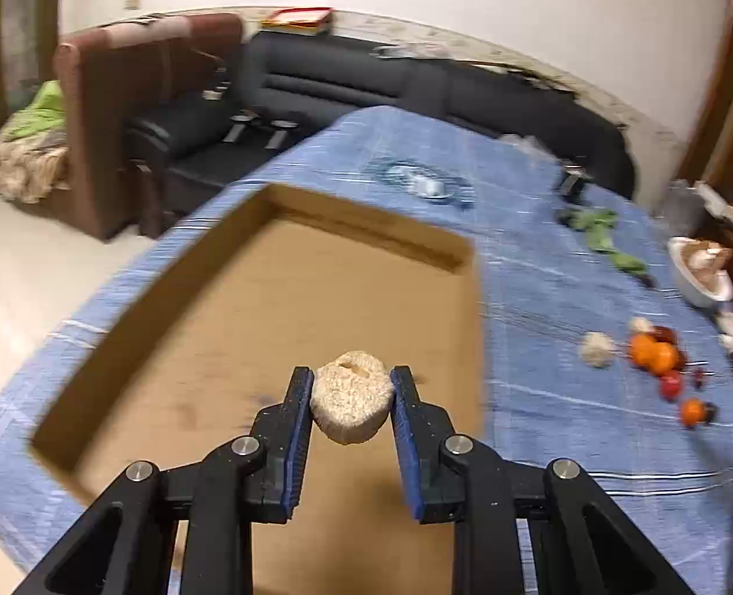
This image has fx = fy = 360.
Which has more distance from the camera: the pale rough chunk at (352, 404) or the cardboard tray at (366, 233)? Use a full sentence. Answer: Comparing how far the cardboard tray at (366, 233) and the pale rough chunk at (352, 404) are from the camera, the farther is the cardboard tray.
Point (67, 273) — depth, in meters? Use a full sentence. Answer: From the viewpoint of this photo, point (67, 273) is 1.122 metres away.
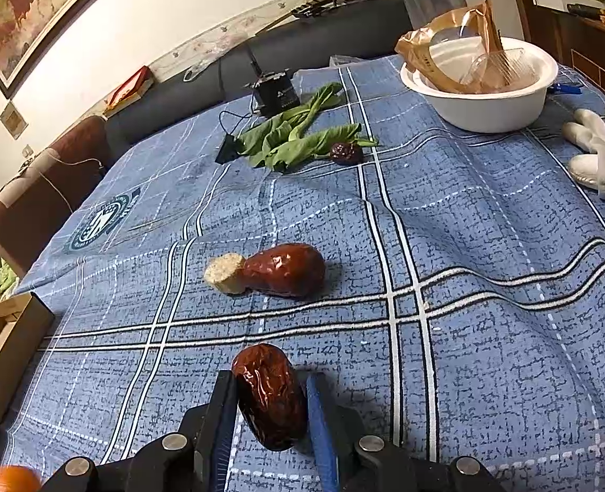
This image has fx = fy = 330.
Which has more distance from the camera: the pale round chunk at (225, 274) or the wrinkly red date at (269, 396)? Use a full sentence. Answer: Comparing how far the wrinkly red date at (269, 396) and the pale round chunk at (225, 274) are from the camera, the farther is the pale round chunk.
The blue plaid worktop at (509, 353) — depth, in meters? Use a full sentence. Answer: From the viewpoint of this photo, the blue plaid worktop at (509, 353) is 0.108 metres away.
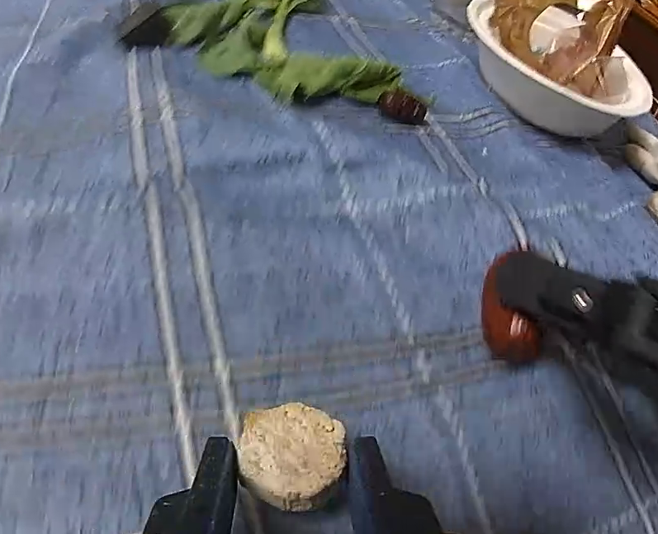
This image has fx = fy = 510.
Which has more distance from the camera: point (483, 80) or the blue checked cloth at (7, 260)? Use a full sentence. Answer: Comparing how far the blue checked cloth at (7, 260) and point (483, 80) are from the camera, the farther is point (483, 80).
Point (503, 149) — depth, in meters? Use a full sentence. Answer: From the viewpoint of this photo, point (503, 149) is 0.286 metres away.
